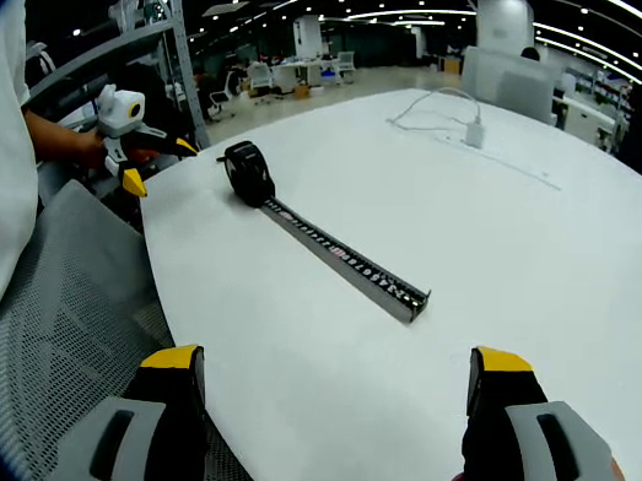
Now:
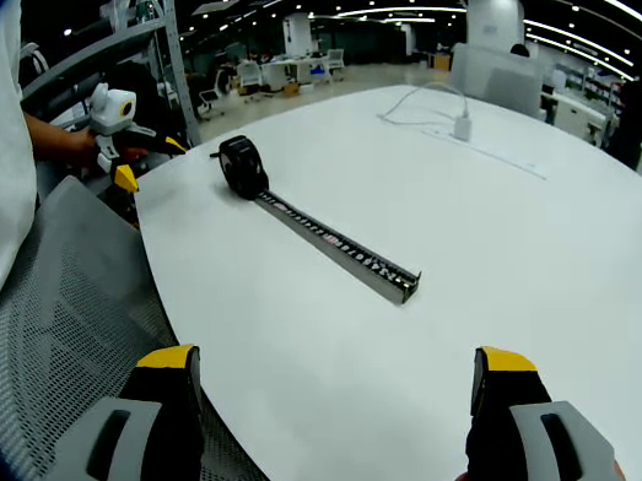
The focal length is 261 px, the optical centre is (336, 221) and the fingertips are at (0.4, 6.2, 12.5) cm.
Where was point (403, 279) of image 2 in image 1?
[412, 297]
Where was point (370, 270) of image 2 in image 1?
[377, 286]
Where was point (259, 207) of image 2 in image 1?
[265, 216]
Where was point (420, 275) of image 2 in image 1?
[429, 293]
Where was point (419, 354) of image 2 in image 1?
[425, 374]
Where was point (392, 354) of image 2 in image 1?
[397, 374]
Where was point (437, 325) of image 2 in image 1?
[445, 345]
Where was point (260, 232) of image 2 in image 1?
[266, 241]
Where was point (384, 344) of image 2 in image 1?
[390, 364]
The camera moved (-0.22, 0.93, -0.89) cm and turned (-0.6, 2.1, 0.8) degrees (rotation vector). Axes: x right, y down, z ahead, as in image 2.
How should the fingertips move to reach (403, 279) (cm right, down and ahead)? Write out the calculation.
Match in image 1: (412, 297)
Lens distortion: too large to triangulate
Estimated depth ~ 21.9 cm
Right of the camera ~ 5.9 cm
Down from the camera ~ 5.1 cm
Offset = (right, down, depth) - fingertips = (5.9, 5.1, 21.9) - (0.4, 6.2, 12.5) = (5.5, -1.1, 9.4) cm
Between the fingers? no
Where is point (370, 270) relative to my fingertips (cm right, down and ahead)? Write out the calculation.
Match in image 1: (377, 286)
Lens distortion: too large to triangulate
Estimated depth ~ 23.4 cm
Right of the camera = (x - centre x) * depth / focal length = (370 - 336) * 23.4 / 261 = 3.0 cm
Down from the camera = (y - centre y) * depth / focal length = (270 - 221) * 23.4 / 261 = 4.4 cm
Offset = (right, down, depth) - fingertips = (3.0, 4.4, 23.4) - (0.4, 6.2, 12.5) = (2.6, -1.8, 10.9) cm
Between the fingers? no
